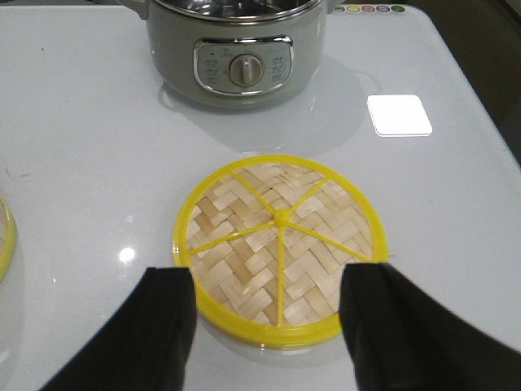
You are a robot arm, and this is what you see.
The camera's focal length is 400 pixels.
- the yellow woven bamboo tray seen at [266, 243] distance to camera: 15.3 inches
